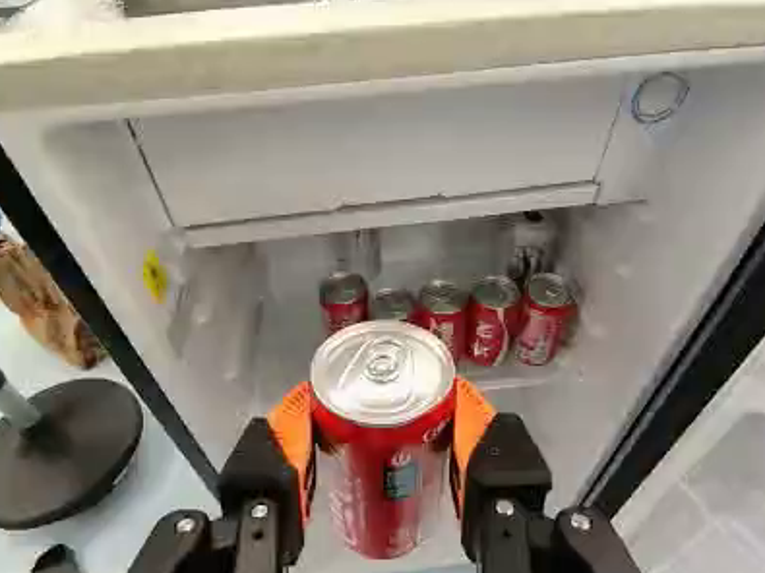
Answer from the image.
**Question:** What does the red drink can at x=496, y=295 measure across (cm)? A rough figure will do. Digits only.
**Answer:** 5

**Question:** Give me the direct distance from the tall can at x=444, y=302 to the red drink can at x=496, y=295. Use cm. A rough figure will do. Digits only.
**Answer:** 6

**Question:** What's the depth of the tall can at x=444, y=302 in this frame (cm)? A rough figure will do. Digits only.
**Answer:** 50

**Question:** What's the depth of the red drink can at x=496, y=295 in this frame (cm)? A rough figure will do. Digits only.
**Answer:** 50

